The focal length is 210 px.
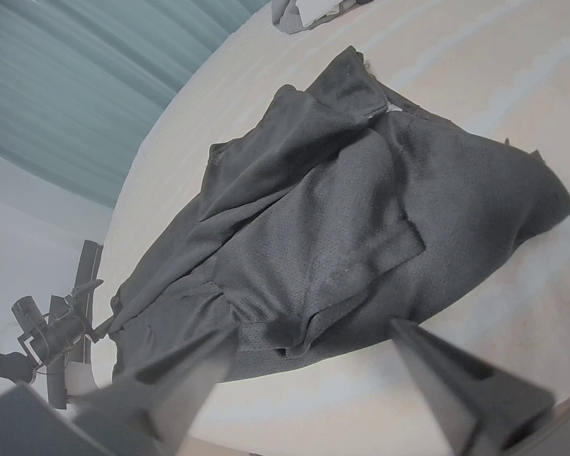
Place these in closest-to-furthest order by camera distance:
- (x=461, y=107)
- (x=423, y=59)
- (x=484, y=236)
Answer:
1. (x=484, y=236)
2. (x=461, y=107)
3. (x=423, y=59)

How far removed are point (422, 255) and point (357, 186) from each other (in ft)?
0.157

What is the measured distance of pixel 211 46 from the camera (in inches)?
42.49

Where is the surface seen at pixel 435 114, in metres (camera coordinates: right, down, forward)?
(0.095, -0.073, 0.103)

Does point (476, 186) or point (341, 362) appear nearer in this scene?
point (476, 186)

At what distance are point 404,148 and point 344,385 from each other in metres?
0.134

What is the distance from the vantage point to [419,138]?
0.101m

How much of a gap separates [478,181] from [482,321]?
64 mm

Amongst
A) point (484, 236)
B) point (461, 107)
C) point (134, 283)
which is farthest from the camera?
point (134, 283)

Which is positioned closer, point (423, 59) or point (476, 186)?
point (476, 186)

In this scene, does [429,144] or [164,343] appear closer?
[429,144]

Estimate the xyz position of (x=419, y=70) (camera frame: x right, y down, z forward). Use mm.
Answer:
(102, -123, 118)

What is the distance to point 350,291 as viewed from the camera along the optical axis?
0.303ft

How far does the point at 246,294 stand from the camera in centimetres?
13.5

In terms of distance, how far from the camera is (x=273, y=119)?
19.5 centimetres

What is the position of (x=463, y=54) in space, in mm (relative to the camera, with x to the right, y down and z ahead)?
(133, -133, 95)

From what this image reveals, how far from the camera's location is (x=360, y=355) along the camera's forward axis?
9.2 centimetres

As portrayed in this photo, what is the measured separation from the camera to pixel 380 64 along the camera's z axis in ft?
0.478

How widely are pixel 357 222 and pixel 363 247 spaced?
1.3 centimetres

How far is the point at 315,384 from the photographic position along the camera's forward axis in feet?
0.331

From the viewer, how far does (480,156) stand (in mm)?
75

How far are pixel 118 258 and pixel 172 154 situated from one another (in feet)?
1.295

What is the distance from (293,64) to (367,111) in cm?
18.7
